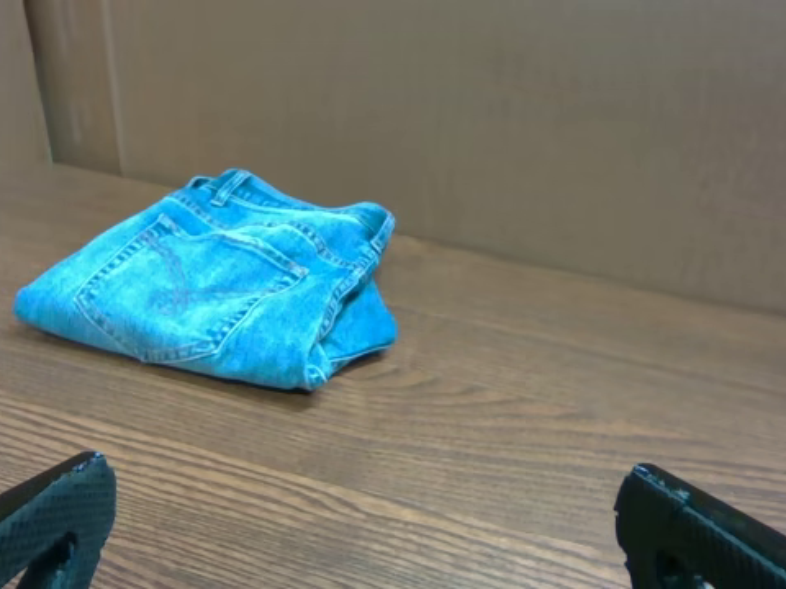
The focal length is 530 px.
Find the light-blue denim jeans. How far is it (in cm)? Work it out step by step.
Position in the image: (221, 288)
Edges: (87, 244), (384, 304)
Size in pixels = sqrt((384 - 87)^2 + (304 - 244)^2) = 303 px
True size: about 23.4 cm
Depth = focal length * true size / size in pixels = 530 * 23.4 / 303 = 40.9 cm
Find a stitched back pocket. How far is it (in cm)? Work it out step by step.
Position in the image: (180, 285)
Edges: (118, 344), (243, 236)
Size in pixels = sqrt((243 - 118)^2 + (344 - 236)^2) = 165 px
True size: about 12.5 cm
Depth = focal length * true size / size in pixels = 530 * 12.5 / 165 = 40.2 cm
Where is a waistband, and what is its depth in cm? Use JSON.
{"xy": [239, 188], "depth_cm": 50.5}
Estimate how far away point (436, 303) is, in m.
0.500
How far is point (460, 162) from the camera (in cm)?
56.8
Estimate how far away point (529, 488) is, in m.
0.321
